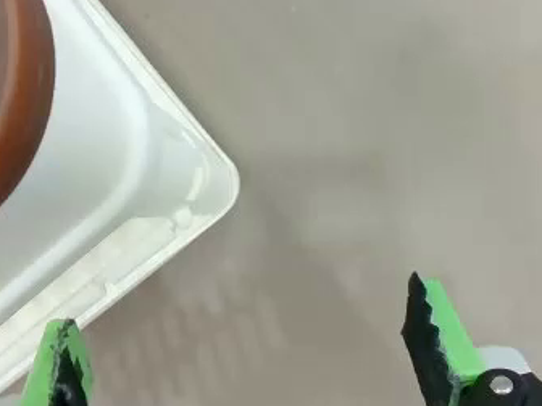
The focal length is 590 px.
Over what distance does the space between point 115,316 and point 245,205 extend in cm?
7.6

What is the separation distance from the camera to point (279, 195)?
247mm

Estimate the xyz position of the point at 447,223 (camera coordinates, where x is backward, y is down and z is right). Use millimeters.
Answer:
(-244, 9, 76)

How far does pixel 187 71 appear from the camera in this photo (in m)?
0.250

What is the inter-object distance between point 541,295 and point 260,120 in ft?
0.486

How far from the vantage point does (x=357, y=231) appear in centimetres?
24.6

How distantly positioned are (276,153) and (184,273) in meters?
0.065

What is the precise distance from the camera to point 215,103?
0.249 m

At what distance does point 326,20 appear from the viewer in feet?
0.813

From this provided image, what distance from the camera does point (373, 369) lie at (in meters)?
0.245

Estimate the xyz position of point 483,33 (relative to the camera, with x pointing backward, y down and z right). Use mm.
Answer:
(-245, -75, 97)

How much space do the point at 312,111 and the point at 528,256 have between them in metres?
0.116

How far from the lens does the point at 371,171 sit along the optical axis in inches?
9.69

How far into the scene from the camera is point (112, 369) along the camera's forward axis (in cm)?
24.9

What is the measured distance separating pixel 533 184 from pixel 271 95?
123 millimetres

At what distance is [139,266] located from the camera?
0.234 m

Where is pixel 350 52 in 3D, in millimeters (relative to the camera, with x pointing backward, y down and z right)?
(-247, -65, 35)

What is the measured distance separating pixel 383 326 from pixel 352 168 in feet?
0.226
